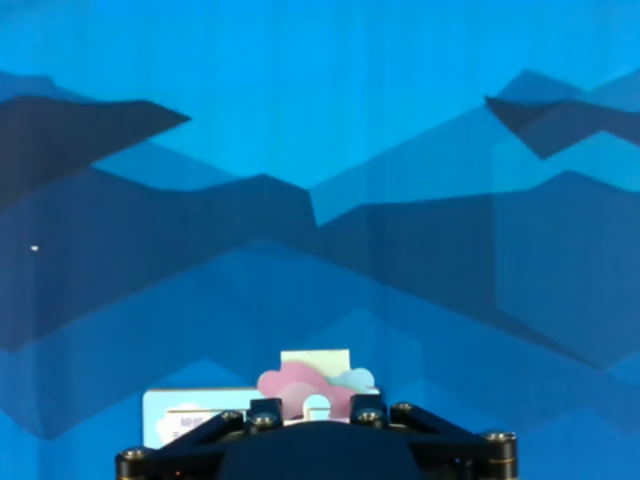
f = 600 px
Query: Tell me the distance from the viewpoint to the spot at pixel [92, 208]. In cm, please. Number only.
Result: 37.9
Query: Estimate how far from the lens the spot at pixel [384, 203] is. In cm, please. Number only.
Result: 37.9
Query: I want to know how far the spot at pixel [559, 79] is from the spot at pixel [588, 160]. In cm, please. Number only.
Result: 5.4
Query: Report the depth value at the spot at pixel [515, 191]. In cm, please. Number only.
Result: 38.0
Query: Let me know whether the spot at pixel [19, 452] is farther from the camera than 76 centimetres. (yes/no)
Result: No
Query: What's the distance between the spot at pixel [19, 452] and the spot at pixel [384, 203] (cm)? Number only.
Result: 28.2
Query: Give me the range from the camera to the spot at pixel [588, 160]. In cm, please. Number only.
Result: 37.9
Query: what is distance of the spot at pixel [559, 79] to the camera
In cm, please. Number only.
Result: 37.7
